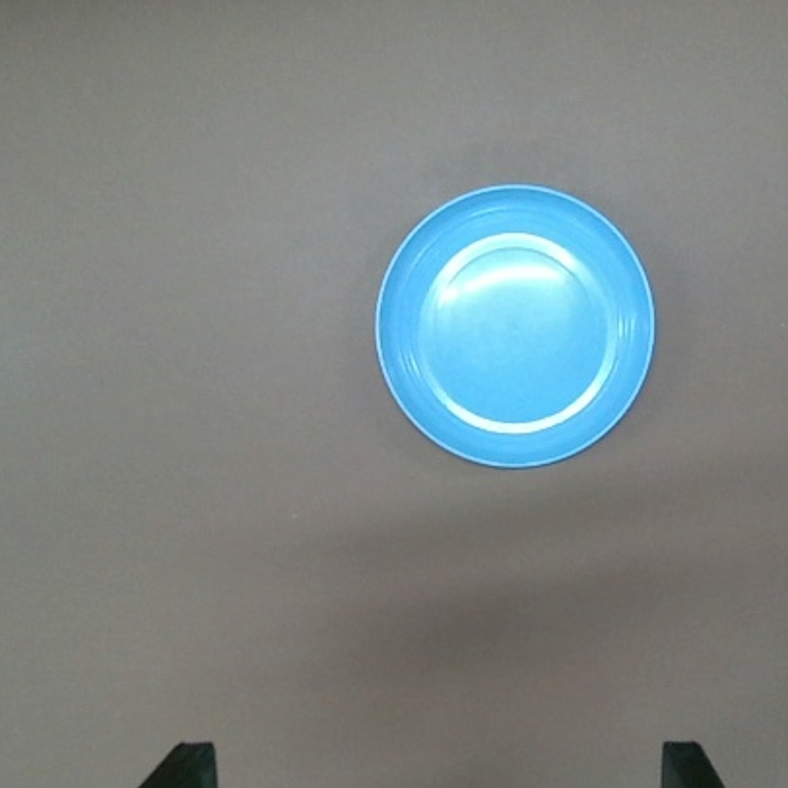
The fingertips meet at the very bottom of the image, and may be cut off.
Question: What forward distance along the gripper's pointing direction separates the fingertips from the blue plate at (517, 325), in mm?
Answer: About 401 mm.

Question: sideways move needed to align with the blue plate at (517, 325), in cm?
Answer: 3.0 cm right.

